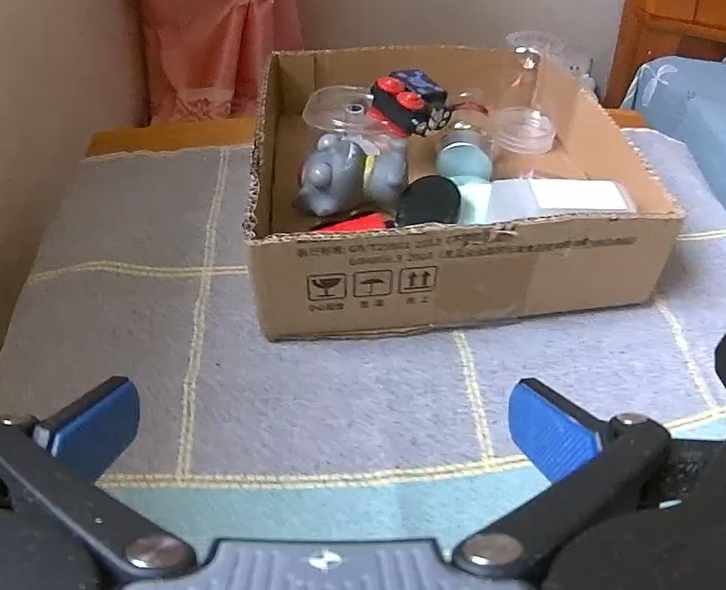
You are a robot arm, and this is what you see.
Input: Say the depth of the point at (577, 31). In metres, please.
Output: 1.097 metres
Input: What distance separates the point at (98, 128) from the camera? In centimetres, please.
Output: 63.6 centimetres
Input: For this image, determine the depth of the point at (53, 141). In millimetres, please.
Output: 516 millimetres
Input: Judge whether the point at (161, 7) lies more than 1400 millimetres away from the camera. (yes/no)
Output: No
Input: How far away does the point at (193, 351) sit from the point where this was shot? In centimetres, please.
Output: 31.9 centimetres
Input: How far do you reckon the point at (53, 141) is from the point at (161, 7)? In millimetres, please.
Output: 326 millimetres
